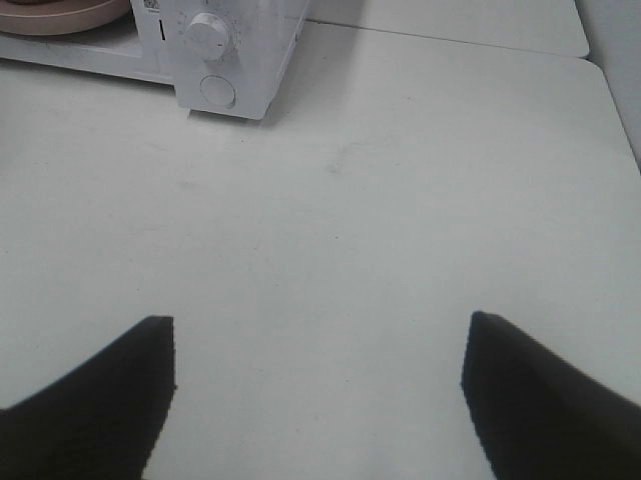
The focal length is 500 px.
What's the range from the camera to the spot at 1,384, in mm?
It's about 355 millimetres away.
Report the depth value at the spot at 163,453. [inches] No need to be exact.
Maybe 13 inches.
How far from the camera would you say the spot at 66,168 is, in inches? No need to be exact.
That's 19 inches.
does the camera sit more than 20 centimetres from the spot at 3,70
Yes.
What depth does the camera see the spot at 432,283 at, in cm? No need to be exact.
43 centimetres from the camera.
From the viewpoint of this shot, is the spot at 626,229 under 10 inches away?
No.
